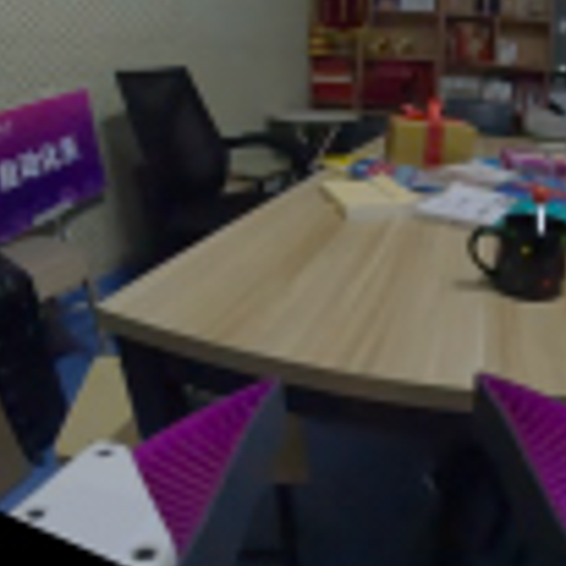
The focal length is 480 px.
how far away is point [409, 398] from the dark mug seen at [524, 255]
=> 217 millimetres
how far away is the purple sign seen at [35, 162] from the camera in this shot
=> 1469 millimetres
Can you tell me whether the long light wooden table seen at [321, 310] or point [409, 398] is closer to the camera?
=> Point [409, 398]
